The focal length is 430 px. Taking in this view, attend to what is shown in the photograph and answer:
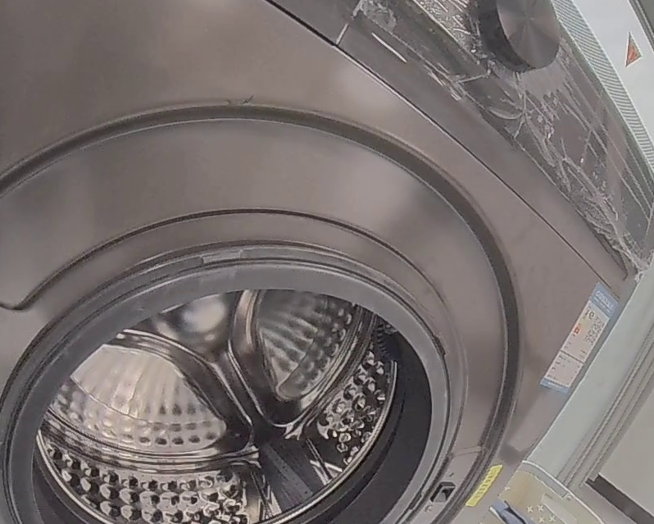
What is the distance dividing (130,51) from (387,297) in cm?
18.2

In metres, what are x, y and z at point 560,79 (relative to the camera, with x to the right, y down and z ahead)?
(0.149, -0.125, 0.247)

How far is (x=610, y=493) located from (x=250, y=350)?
2371 mm

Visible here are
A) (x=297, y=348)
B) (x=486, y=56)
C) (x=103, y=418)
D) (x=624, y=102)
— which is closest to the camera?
(x=486, y=56)

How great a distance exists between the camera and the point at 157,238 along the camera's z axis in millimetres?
197

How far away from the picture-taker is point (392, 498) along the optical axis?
1.090 feet

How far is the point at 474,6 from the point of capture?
0.673 ft

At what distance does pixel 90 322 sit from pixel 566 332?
361 mm

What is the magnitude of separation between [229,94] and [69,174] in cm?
7.6

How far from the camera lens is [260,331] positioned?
1.823ft

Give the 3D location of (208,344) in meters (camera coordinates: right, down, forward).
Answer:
(-0.150, 0.101, 0.525)

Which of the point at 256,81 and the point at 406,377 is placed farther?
the point at 406,377

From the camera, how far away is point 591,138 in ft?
0.894

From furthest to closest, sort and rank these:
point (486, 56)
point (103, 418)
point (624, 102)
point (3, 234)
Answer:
point (624, 102)
point (103, 418)
point (486, 56)
point (3, 234)

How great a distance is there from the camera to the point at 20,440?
0.188 metres

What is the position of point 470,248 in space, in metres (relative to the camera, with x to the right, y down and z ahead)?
(0.094, -0.010, 0.271)

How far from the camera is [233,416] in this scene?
57.6cm

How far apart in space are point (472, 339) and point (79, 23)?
11.88 inches

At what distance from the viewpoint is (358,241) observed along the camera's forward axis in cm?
24.2

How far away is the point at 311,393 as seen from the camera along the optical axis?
2.080 ft

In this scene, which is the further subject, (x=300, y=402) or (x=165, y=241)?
(x=300, y=402)

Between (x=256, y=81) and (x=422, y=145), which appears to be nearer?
(x=256, y=81)

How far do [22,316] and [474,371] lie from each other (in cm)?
30.2
